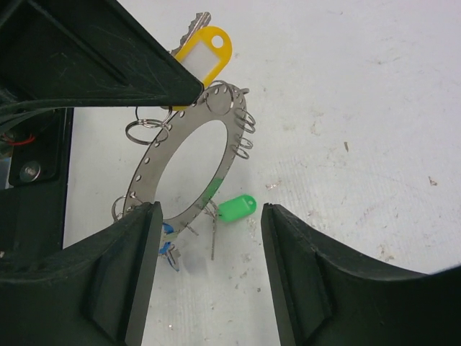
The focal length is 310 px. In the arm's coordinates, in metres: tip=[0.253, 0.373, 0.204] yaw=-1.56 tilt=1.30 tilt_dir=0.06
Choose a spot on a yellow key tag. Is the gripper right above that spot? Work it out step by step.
Yellow key tag: at (204, 54)
Going straight down, the gripper lands at: (245, 265)
Error right in the image: about 0.002 m
Error up in the image: about 0.073 m
Image right, in the arm's axes = (cos(yaw), sin(yaw)) = (cos(-1.56), sin(-1.56)) = (0.011, -1.000)
Image up, in the arm's axes = (-sin(yaw), cos(yaw)) = (1.000, 0.011)
Move = error right * image right + error up * image up = 0.002 * (0.011, -1.000) + 0.073 * (1.000, 0.011) = (0.073, -0.001) m
Target = tip + move = (0.253, 0.373) + (0.073, -0.001) = (0.326, 0.372) m
Distance to move = sqrt(0.073^2 + (-0.001)^2) = 0.073 m
Lined up (within 0.02 m)? 0.073 >= 0.02, so no
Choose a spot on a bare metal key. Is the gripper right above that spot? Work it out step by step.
Bare metal key: at (200, 21)
Going straight down, the gripper lands at: (245, 265)
Error right in the image: about 0.001 m
Error up in the image: about 0.087 m
Image right, in the arm's axes = (cos(yaw), sin(yaw)) = (cos(-1.56), sin(-1.56)) = (0.011, -1.000)
Image up, in the arm's axes = (-sin(yaw), cos(yaw)) = (1.000, 0.011)
Move = error right * image right + error up * image up = 0.001 * (0.011, -1.000) + 0.087 * (1.000, 0.011) = (0.087, 0.000) m
Target = tip + move = (0.253, 0.373) + (0.087, 0.000) = (0.340, 0.373) m
Distance to move = sqrt(0.087^2 + 0.000^2) = 0.087 m
Lined up (within 0.02 m)? 0.087 >= 0.02, so no
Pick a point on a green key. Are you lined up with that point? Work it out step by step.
Green key: at (238, 207)
Going straight down, the gripper lands at: (245, 265)
Error right in the image: about -0.004 m
Error up in the image: about 0.059 m
Image right, in the arm's axes = (cos(yaw), sin(yaw)) = (cos(-1.56), sin(-1.56)) = (0.011, -1.000)
Image up, in the arm's axes = (-sin(yaw), cos(yaw)) = (1.000, 0.011)
Move = error right * image right + error up * image up = -0.004 * (0.011, -1.000) + 0.059 * (1.000, 0.011) = (0.059, 0.005) m
Target = tip + move = (0.253, 0.373) + (0.059, 0.005) = (0.312, 0.378) m
Distance to move = sqrt(0.059^2 + 0.005^2) = 0.059 m
Lined up (within 0.02 m)? 0.059 >= 0.02, so no
